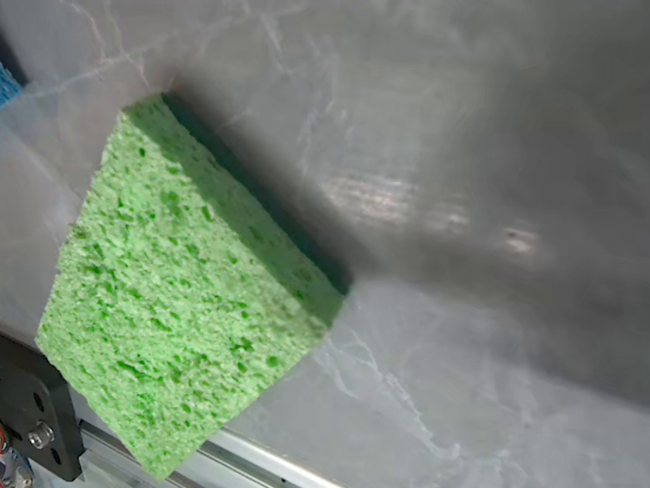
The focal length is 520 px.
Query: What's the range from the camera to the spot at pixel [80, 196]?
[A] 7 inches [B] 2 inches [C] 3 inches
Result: A
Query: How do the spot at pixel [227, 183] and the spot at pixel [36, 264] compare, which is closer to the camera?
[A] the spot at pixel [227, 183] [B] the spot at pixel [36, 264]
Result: A
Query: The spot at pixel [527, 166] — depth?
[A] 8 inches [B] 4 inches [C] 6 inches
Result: B
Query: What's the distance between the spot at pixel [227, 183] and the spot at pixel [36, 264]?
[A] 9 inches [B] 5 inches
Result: B
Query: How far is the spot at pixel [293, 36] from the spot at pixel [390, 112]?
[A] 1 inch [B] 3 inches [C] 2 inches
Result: A
